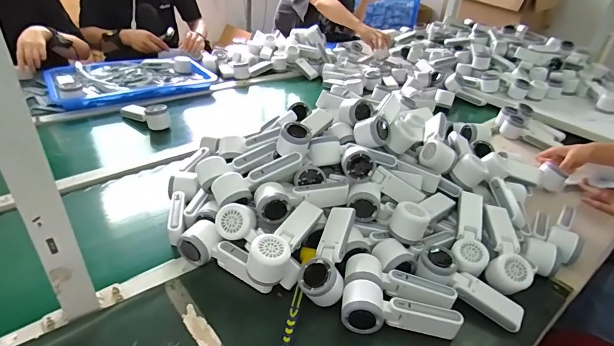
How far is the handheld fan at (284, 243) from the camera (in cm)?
58.4
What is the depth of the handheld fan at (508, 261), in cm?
64.2
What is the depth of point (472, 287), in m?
0.57
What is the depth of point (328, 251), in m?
0.57
